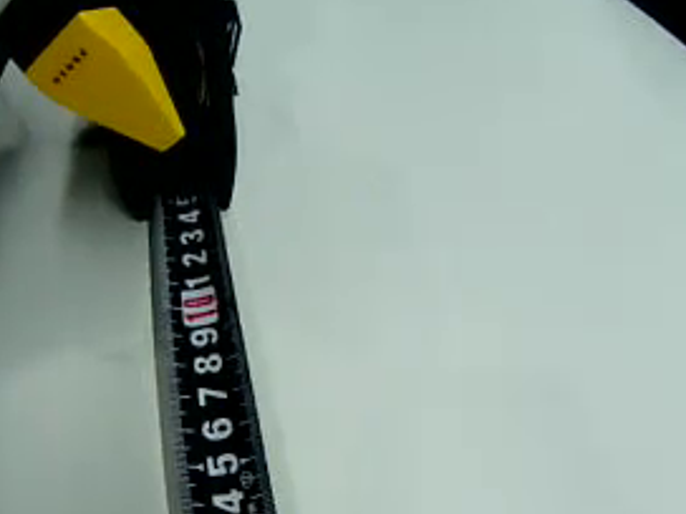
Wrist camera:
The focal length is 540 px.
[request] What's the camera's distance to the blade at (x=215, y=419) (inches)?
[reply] 5.1 inches.
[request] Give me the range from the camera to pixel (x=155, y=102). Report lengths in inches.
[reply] 5.6 inches.
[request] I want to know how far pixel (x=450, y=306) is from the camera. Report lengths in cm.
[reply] 18.0 centimeters.
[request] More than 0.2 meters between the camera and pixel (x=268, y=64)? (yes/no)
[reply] Yes.
